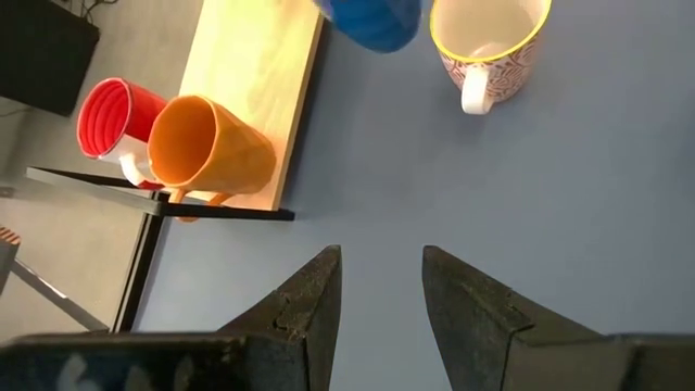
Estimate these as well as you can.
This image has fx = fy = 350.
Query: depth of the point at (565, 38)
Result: ~32.0 centimetres.
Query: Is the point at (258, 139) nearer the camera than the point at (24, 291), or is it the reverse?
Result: The point at (258, 139).
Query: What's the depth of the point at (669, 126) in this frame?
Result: ~28.0 centimetres.
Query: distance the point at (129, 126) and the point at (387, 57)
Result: ~27.6 centimetres.
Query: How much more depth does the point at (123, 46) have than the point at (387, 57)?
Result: ~178.3 centimetres.
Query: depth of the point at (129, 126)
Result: ~34.1 centimetres.
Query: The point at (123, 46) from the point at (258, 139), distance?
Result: ~240.9 centimetres.
